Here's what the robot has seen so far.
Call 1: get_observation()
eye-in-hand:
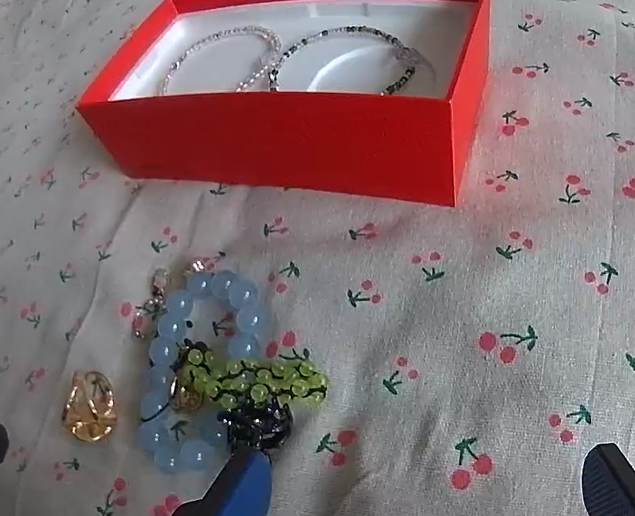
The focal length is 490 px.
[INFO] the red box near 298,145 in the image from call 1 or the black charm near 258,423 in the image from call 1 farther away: The red box
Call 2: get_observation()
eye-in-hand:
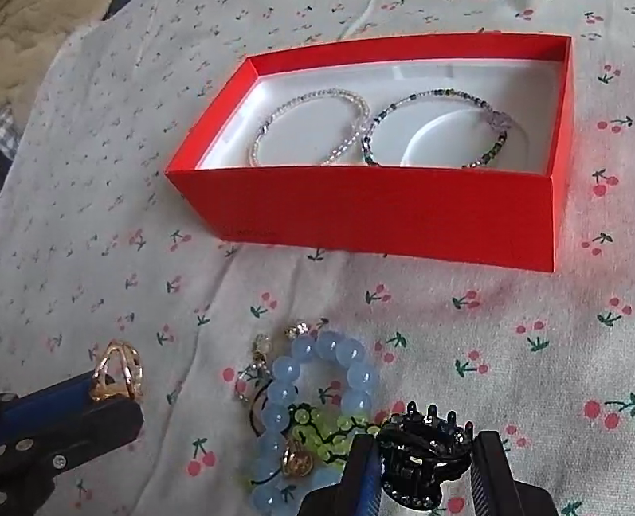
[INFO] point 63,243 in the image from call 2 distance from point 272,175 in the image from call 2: 23.7 centimeters
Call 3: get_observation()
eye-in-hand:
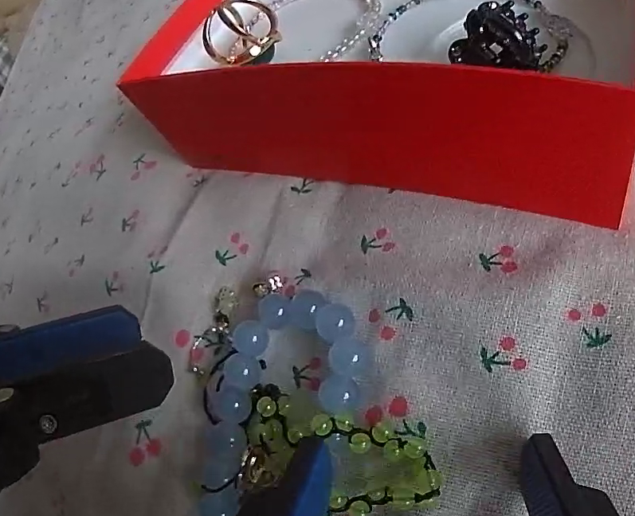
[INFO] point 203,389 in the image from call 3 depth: 15.7 centimeters
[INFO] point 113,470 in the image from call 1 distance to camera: 16.8 centimeters
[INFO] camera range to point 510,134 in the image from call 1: 19.8 centimeters
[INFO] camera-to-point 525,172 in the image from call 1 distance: 18.5 centimeters
